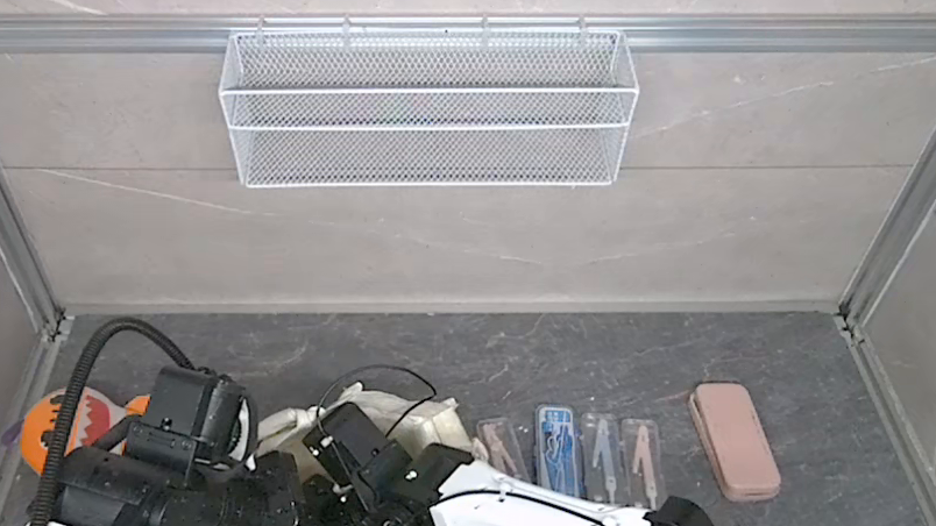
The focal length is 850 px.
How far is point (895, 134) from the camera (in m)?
1.05
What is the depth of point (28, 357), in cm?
124.8
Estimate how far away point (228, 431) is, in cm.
60.5
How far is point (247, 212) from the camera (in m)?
1.15
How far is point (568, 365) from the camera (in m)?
1.17
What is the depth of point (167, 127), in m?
1.04
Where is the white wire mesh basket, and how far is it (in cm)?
(284, 128), 100.8 cm
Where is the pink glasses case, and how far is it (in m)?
(745, 463), 1.044 m
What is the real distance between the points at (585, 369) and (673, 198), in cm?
25.3
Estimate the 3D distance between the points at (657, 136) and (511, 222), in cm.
21.7
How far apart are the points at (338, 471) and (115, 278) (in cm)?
62.4
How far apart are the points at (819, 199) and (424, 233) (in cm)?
52.5
